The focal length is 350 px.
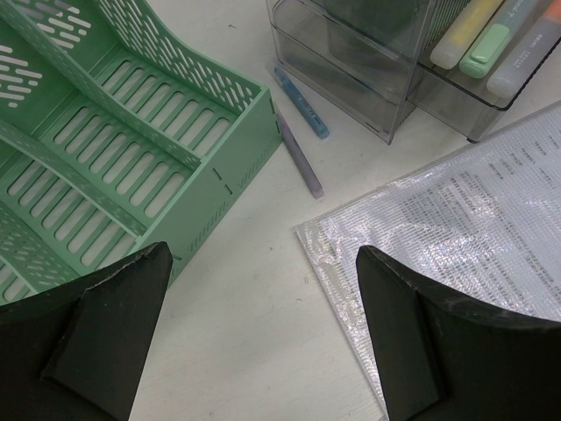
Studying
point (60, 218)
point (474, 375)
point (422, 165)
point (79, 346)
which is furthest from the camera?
point (60, 218)

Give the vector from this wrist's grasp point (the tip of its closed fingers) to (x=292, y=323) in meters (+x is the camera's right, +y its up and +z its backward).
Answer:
(0.022, -0.082, -0.162)

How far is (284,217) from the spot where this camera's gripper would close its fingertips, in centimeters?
19.5

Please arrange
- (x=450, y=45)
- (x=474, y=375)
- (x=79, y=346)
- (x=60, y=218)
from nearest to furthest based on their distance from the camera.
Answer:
(x=474, y=375) → (x=79, y=346) → (x=450, y=45) → (x=60, y=218)

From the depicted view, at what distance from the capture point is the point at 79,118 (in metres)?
0.417

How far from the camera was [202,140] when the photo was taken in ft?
1.261

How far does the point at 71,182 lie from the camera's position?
0.289 m

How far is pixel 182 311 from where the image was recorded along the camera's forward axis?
1.084 ft

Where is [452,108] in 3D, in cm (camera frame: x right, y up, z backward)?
(13.8, 8.1, -26.2)

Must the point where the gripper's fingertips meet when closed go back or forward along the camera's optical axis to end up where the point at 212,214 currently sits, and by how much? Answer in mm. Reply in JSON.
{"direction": "forward", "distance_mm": 179}

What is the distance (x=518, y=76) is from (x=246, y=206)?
0.259m

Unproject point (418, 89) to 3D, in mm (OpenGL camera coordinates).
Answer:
(114, 98, -270)

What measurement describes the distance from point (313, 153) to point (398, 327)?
27.7cm

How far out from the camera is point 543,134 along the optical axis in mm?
326

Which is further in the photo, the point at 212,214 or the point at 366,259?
the point at 212,214

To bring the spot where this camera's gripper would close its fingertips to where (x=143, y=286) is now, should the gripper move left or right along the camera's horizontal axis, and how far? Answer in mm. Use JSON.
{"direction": "left", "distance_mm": 41}

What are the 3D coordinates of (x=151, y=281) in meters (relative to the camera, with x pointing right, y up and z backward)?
(-0.047, -0.026, -0.130)

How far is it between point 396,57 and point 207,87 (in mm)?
199

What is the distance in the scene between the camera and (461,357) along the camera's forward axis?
0.065 m

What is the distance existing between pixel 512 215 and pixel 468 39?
15.8 centimetres

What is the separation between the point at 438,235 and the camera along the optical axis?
0.312 m

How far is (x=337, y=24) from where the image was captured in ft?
0.892

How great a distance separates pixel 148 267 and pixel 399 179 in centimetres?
27.3

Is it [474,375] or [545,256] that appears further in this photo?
[545,256]

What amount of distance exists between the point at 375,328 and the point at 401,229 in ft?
0.704

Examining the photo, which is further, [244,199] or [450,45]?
[244,199]

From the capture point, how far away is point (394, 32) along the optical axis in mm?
237
